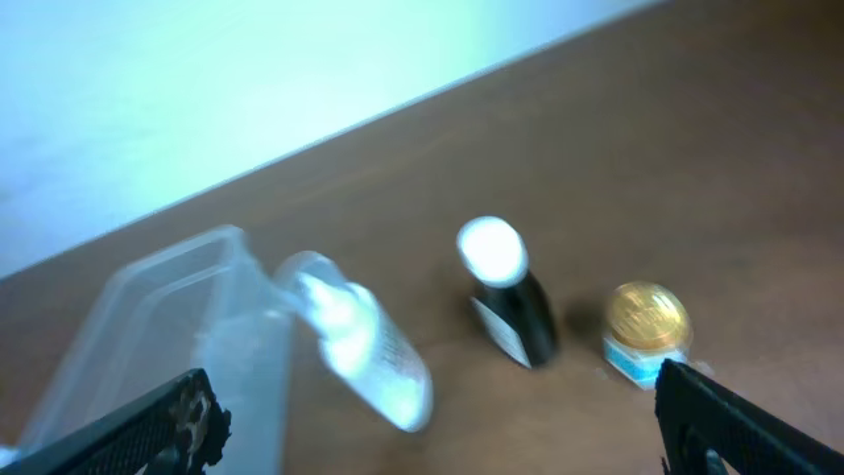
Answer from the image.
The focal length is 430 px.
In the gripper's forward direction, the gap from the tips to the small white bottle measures 0.111 m.
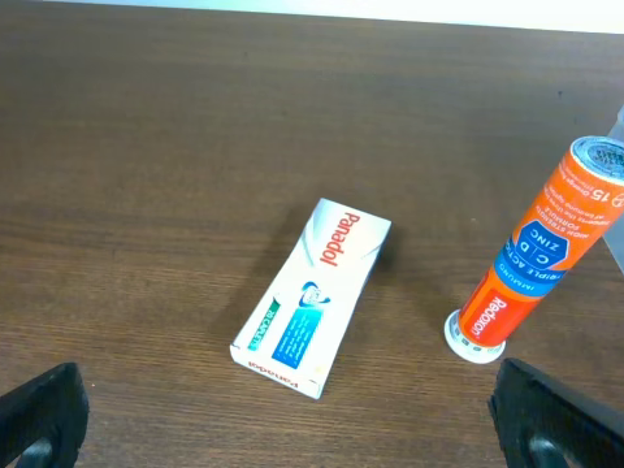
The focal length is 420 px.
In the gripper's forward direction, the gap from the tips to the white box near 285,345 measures 0.097 m.
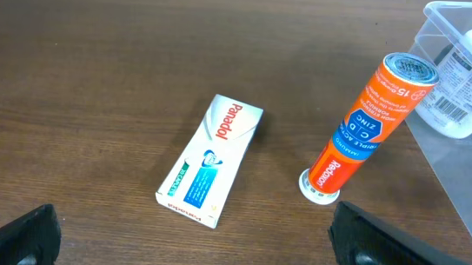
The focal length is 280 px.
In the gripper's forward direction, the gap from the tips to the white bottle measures 0.164 m.
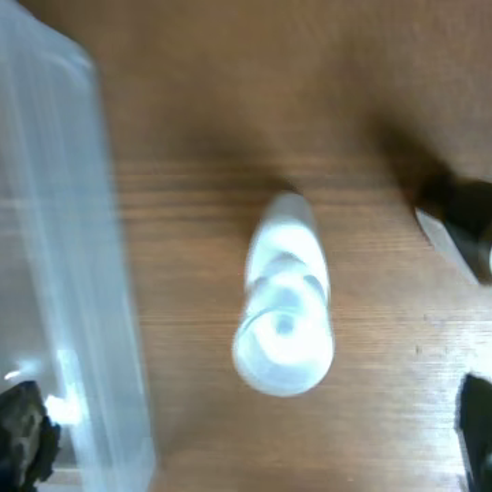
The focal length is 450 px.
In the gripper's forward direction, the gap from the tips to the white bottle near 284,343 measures 0.038 m.
